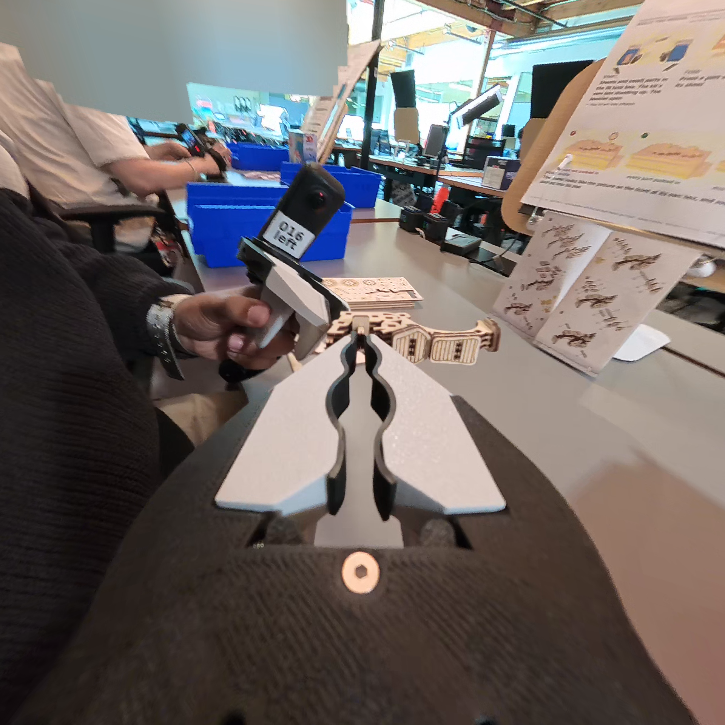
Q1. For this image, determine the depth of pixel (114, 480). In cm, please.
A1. 19.4

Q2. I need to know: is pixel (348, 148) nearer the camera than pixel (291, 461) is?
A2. No.

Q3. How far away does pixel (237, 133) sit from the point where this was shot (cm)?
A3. 415.2

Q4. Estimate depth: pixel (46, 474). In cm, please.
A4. 17.1

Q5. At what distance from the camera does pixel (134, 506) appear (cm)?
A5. 19.6

